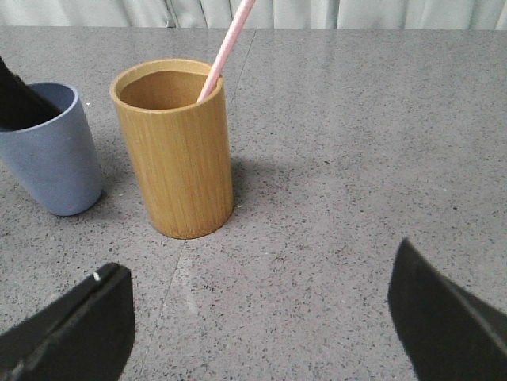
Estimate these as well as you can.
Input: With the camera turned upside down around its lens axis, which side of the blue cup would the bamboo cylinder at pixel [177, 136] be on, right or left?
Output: Left.
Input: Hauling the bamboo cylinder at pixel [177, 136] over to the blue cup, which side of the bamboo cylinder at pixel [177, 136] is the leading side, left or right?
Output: Left.
